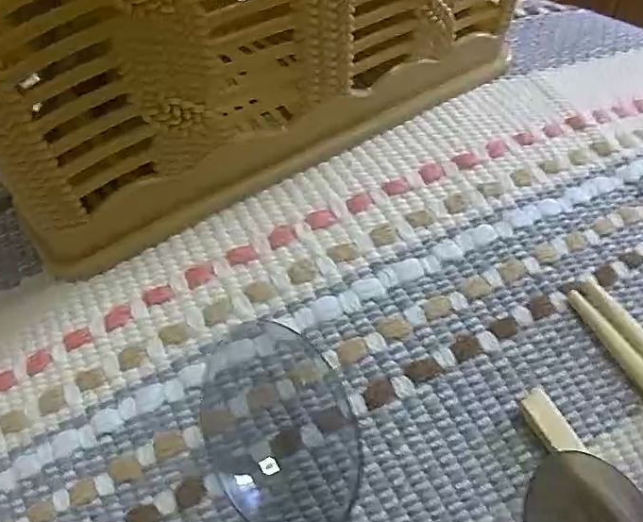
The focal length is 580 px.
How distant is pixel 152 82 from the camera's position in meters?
0.13

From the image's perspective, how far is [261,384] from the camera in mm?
141

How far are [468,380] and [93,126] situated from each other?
0.11 meters

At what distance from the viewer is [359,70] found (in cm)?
16.7

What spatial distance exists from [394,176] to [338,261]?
3.7 cm

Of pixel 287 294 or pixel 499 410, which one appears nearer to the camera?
pixel 499 410

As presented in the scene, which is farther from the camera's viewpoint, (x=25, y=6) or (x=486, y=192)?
(x=486, y=192)

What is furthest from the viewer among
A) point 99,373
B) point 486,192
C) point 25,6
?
point 486,192

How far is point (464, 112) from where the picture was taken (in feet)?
0.65

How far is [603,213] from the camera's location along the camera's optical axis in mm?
172

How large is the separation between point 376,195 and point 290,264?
0.04 m

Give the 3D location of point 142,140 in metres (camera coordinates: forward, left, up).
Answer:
(0.143, 0.045, 0.033)

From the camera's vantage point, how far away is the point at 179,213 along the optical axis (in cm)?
16.9

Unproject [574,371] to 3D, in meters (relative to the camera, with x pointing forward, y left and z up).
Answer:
(0.140, -0.067, -0.027)

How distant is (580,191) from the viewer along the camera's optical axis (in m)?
0.18

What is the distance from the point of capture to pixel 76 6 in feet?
0.35

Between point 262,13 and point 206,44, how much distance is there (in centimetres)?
1.6

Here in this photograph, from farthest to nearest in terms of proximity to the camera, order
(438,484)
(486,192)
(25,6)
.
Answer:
(486,192), (438,484), (25,6)

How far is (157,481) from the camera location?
12.8 centimetres

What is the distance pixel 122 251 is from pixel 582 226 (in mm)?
139

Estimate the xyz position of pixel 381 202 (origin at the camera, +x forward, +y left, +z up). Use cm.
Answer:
(17.3, -1.8, 1.8)
